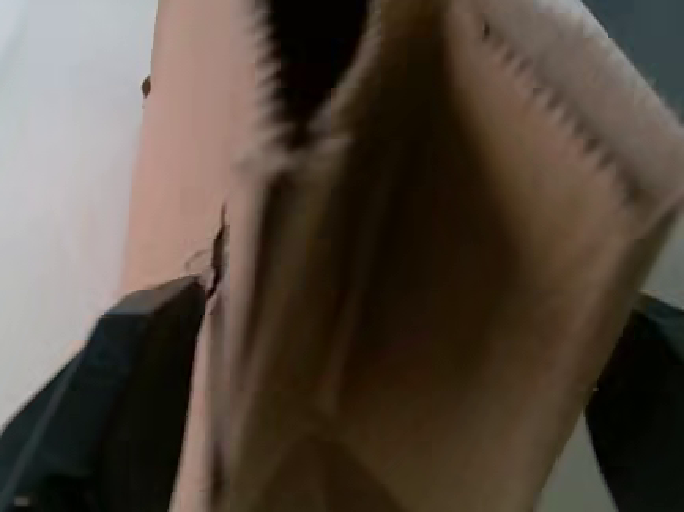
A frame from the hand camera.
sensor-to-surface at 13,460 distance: 6.3 centimeters
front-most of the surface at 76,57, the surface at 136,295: the surface at 136,295
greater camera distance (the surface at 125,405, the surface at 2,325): the surface at 2,325
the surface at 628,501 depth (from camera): 7.7 centimeters
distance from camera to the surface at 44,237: 20.5 centimeters
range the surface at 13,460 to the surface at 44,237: 15.9 centimeters
